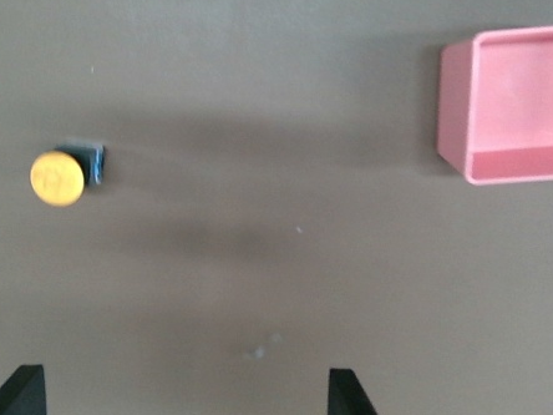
Prompt: left or right: the pink-red box at pixel 528,96 position relative to gripper in the image?
Response: Right

Prompt: From the yellow button at pixel 55,175 to the pink-red box at pixel 528,96: what is the 3D move in camera-relative left/right, up/down and forward/back? I need it in metres.
Response: 0.385 m to the right, 0.071 m up, 0.056 m forward

